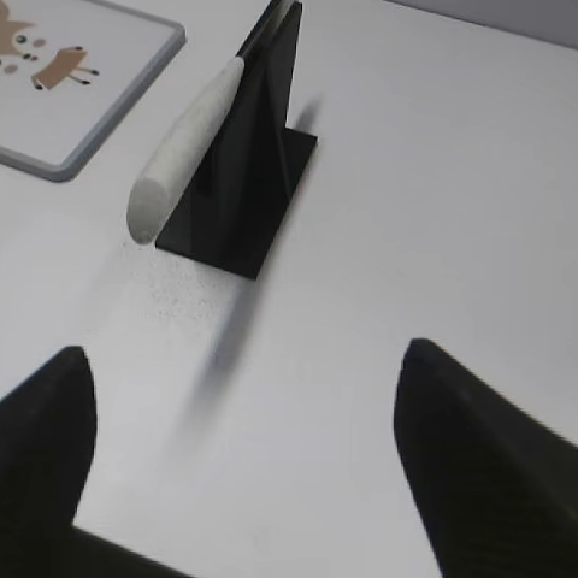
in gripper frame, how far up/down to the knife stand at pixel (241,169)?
Down 1.2 inches.

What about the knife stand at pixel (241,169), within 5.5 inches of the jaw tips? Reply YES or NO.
NO.

